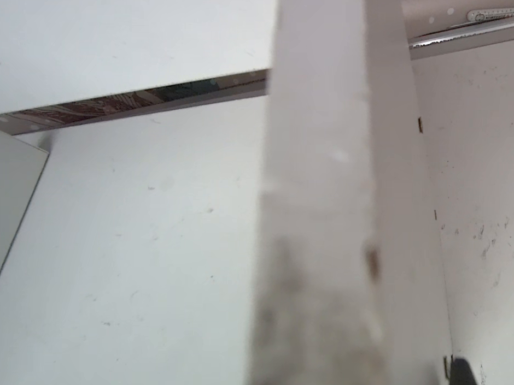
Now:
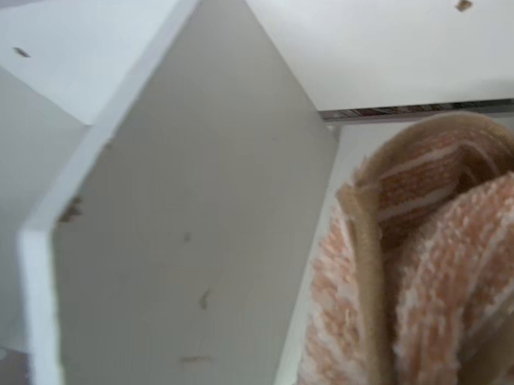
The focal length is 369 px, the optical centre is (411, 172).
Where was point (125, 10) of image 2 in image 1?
out of view
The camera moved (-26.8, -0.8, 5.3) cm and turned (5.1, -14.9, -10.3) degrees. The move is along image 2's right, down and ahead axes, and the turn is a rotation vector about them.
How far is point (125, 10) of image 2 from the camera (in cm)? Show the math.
In image 1: out of view, so can't triangulate
Depth by eye ≈ 16.9 cm
